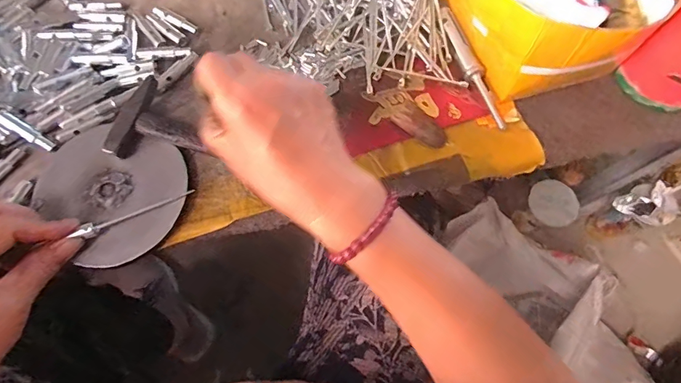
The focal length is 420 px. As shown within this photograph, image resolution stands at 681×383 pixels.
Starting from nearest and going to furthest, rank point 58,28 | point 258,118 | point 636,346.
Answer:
point 258,118, point 58,28, point 636,346

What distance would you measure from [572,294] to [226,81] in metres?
0.742

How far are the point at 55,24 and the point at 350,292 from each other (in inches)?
16.06

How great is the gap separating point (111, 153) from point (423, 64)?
29.1 centimetres

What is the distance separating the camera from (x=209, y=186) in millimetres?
366

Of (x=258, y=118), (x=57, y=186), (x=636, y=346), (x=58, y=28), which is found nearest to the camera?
(x=258, y=118)

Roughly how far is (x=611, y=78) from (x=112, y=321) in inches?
31.88

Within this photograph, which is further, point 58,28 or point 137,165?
point 58,28

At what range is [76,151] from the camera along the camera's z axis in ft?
1.211

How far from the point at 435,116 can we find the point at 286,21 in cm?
17.9

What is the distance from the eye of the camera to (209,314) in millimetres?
917

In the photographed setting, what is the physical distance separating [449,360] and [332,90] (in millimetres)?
249

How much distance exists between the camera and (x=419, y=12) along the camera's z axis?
1.321ft

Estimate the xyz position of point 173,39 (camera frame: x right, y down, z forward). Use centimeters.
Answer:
(-16.5, -15.0, 41.2)

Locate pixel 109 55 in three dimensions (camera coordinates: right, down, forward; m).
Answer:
(-0.221, -0.130, 0.397)

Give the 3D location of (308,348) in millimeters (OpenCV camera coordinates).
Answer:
(-39, 190, 507)

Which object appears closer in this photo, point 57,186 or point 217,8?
point 57,186

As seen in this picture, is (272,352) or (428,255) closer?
(428,255)

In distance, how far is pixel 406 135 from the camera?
37.8 cm

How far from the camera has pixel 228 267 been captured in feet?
3.039

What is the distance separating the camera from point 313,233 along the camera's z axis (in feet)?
0.905

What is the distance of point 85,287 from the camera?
2.322 feet

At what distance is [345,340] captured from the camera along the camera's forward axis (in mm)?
471
